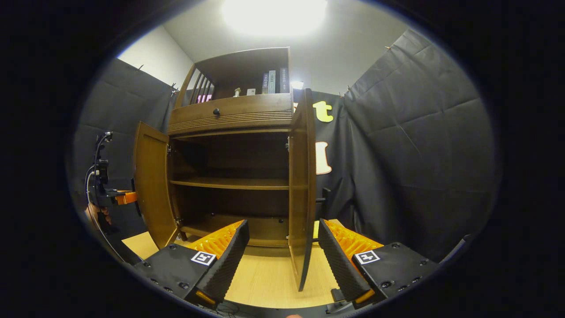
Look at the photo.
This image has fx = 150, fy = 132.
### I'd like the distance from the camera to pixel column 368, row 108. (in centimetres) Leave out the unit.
88.6

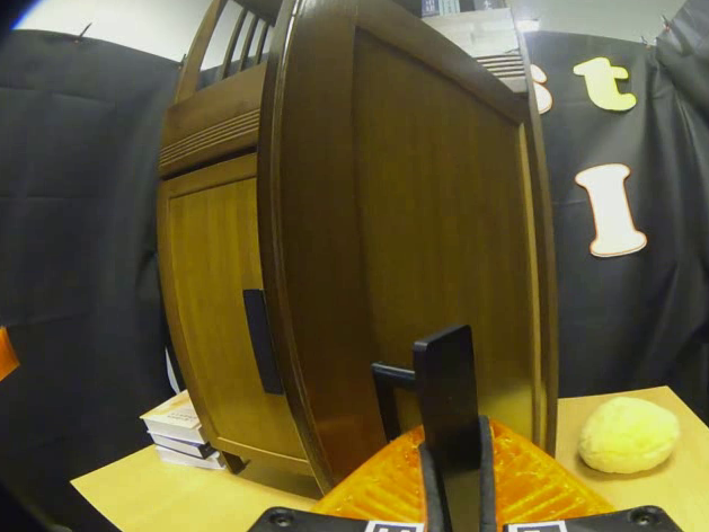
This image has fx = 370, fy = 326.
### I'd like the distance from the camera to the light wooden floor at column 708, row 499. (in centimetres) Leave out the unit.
21.8

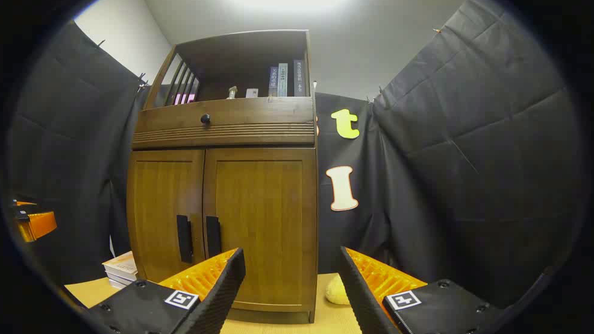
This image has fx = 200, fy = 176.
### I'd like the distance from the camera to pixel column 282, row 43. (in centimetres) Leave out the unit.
66.9

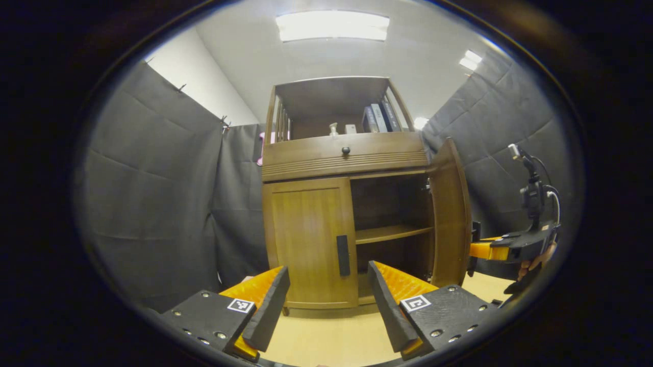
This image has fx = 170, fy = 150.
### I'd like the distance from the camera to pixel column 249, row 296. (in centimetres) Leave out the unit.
8.3

